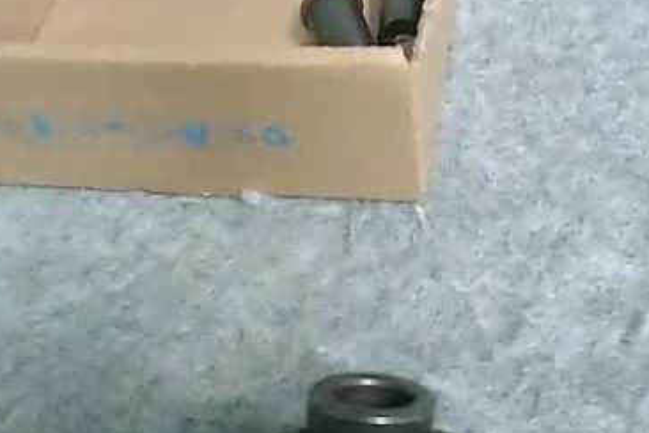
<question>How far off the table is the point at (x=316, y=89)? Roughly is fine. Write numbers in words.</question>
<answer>Four centimetres.</answer>
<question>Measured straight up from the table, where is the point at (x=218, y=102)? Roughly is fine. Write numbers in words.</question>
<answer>Four centimetres.</answer>
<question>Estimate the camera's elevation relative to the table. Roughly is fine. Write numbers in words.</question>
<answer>Seventeen centimetres.</answer>
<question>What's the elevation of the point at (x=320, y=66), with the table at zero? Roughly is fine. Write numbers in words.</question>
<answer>Five centimetres.</answer>
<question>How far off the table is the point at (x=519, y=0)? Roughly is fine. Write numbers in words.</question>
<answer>Zero centimetres.</answer>
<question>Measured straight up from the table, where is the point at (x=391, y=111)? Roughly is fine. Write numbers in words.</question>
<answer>Three centimetres.</answer>
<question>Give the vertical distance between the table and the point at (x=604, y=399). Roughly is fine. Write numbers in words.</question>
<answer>Zero centimetres.</answer>
